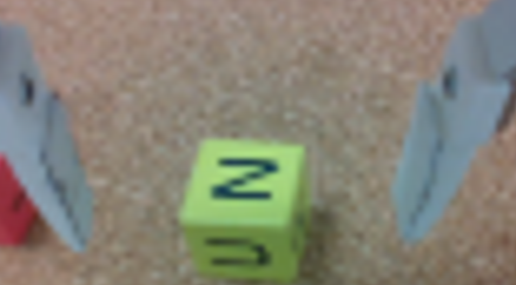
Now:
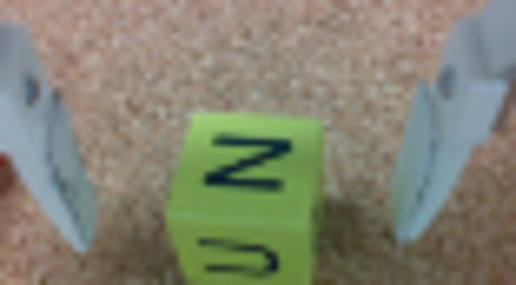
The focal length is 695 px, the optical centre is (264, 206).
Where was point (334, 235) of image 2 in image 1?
[315, 236]
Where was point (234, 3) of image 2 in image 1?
[241, 46]
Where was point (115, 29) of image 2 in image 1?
[143, 70]
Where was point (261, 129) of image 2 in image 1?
[252, 151]
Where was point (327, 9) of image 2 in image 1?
[318, 51]
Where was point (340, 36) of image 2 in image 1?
[328, 73]
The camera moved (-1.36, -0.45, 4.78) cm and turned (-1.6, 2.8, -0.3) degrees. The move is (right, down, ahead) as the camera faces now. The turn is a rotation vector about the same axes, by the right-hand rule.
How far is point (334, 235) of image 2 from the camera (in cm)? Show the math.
In image 1: (315, 236)
Lens distortion: small
Corrected for the turn = (315, 236) rotated by (1.6, -2.8, 0.3) degrees = (281, 217)
Disparity in x = 281 - 334 = -53 px
Pixels from centre = 281 - 264 = 17 px
Depth = (focal length · move right - pixels from centre · move ahead) / disparity = (695 · (-1.36) - 17 · 4.78) / (-53) = (-945.2 - 81.26) / (-53) = -1026.46 / (-53) = 19.4 cm
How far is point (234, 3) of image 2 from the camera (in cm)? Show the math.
In image 1: (241, 46)
Lens distortion: small
Corrected for the turn = (241, 46) rotated by (1.6, -2.8, 0.3) degrees = (208, 25)
Disparity in x = 208 - 234 = -26 px
Pixels from centre = 208 - 264 = -56 px
Depth = (focal length · move right - pixels from centre · move ahead) / disparity = (695 · (-1.36) - (-56) · 4.78) / (-26) = (-945.2 - (-267.68)) / (-26) = -677.52 / (-26) = 26.1 cm
